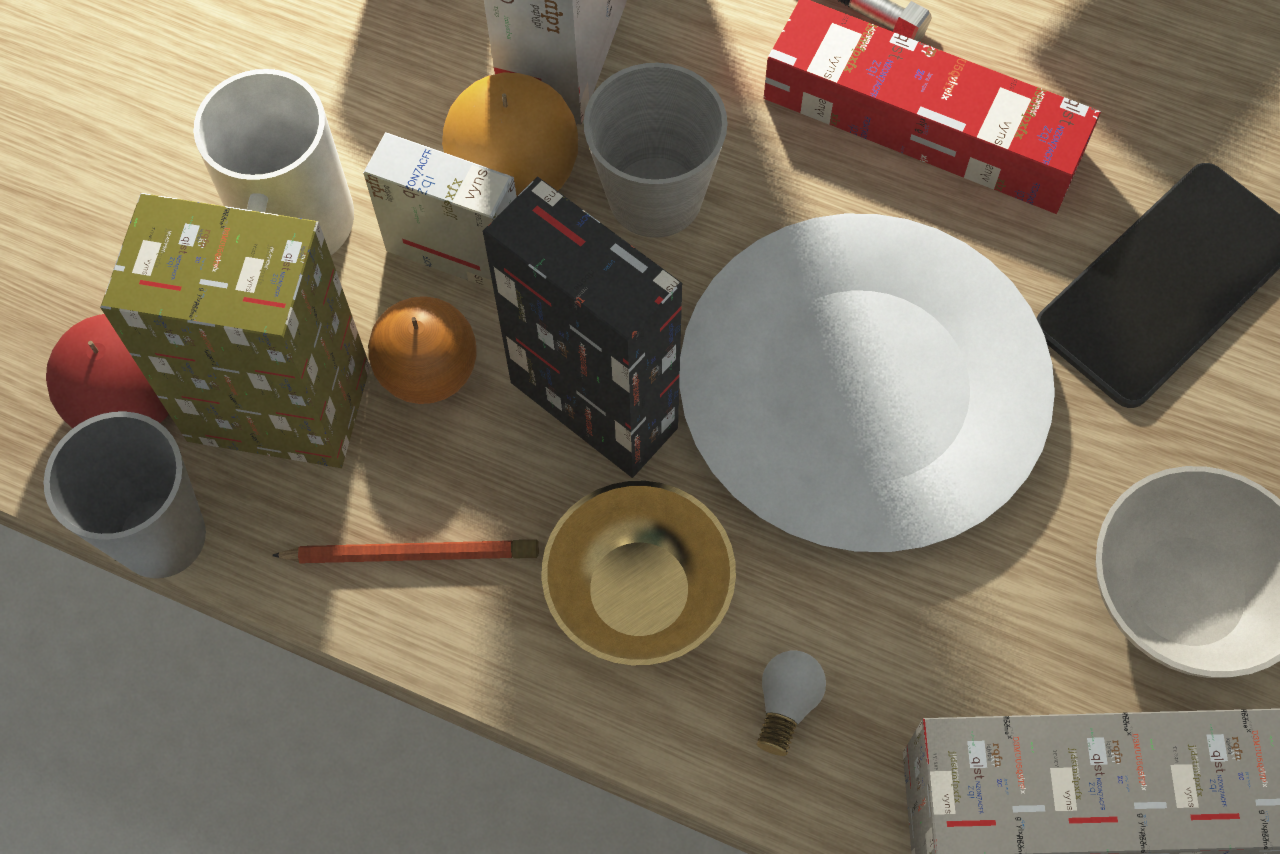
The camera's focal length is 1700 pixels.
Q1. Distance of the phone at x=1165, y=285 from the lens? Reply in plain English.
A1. 97.7 centimeters, roughly.

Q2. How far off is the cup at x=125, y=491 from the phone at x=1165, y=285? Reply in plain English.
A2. I get 59.4 centimeters.

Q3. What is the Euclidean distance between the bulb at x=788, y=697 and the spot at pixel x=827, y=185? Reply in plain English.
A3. About 32.3 centimeters.

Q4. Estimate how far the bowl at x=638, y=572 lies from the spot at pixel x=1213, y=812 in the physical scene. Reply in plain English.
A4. They're about 31.2 centimeters apart.

